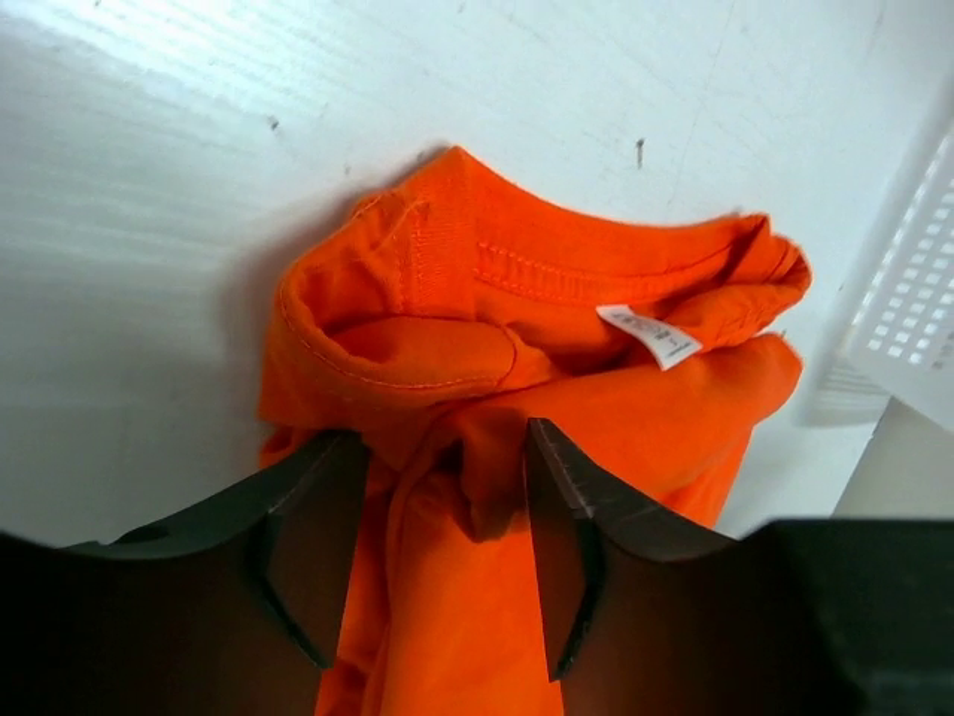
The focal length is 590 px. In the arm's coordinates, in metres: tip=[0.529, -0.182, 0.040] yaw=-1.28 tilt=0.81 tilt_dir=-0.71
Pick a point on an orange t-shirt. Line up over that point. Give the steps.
Orange t-shirt: at (492, 313)
Going straight down, the gripper lands at: (444, 429)
Error right in the picture ~ 0.031 m
Error up in the picture ~ 0.019 m
Picture right, in the arm's axes = (cos(yaw), sin(yaw)) = (cos(-1.28), sin(-1.28)) = (0.287, -0.958)
Picture up, in the arm's axes = (-sin(yaw), cos(yaw)) = (0.958, 0.287)
Move = error right * picture right + error up * picture up = 0.031 * (0.287, -0.958) + 0.019 * (0.958, 0.287) = (0.027, -0.024) m
New position = tip + move = (0.529, -0.182) + (0.027, -0.024) = (0.556, -0.206) m
Distance to move = sqrt(0.027**2 + (-0.024)**2) = 0.036 m
Lined up already (within 0.02 m)? 0.036 >= 0.02, so no
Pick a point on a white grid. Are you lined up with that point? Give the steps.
White grid: at (910, 285)
Going straight down, the gripper lands at: (444, 429)
Error right in the picture ~ 0.389 m
Error up in the picture ~ -0.051 m (measured in the arm's xy plane; from this camera angle, the point appears above the landing spot)
Picture right, in the arm's axes = (cos(yaw), sin(yaw)) = (cos(-1.28), sin(-1.28)) = (0.287, -0.958)
Picture up, in the arm's axes = (-sin(yaw), cos(yaw)) = (0.958, 0.287)
Move = error right * picture right + error up * picture up = 0.389 * (0.287, -0.958) + (-0.051) * (0.958, 0.287) = (0.063, -0.387) m
New position = tip + move = (0.529, -0.182) + (0.063, -0.387) = (0.592, -0.569) m
Distance to move = sqrt(0.063**2 + (-0.387)**2) = 0.392 m
Lined up (within 0.02 m)? 0.392 >= 0.02, so no
